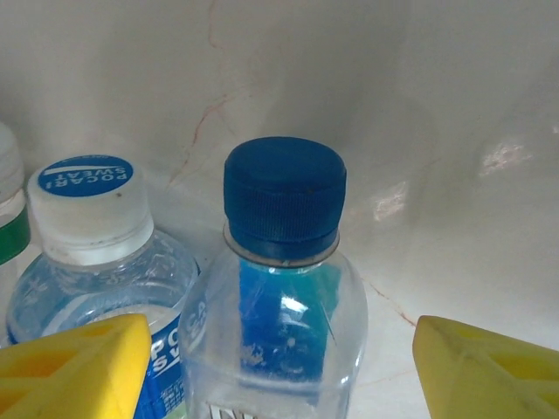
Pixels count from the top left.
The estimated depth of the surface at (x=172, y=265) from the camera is 12.0 centimetres.
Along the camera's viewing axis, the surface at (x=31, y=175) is 15.0 centimetres out.
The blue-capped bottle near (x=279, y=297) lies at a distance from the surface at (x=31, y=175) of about 12.9 centimetres.
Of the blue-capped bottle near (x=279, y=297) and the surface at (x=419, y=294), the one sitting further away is the surface at (x=419, y=294).
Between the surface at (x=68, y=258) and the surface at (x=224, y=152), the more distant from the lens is the surface at (x=224, y=152).
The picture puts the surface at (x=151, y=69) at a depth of 11.1 centimetres.
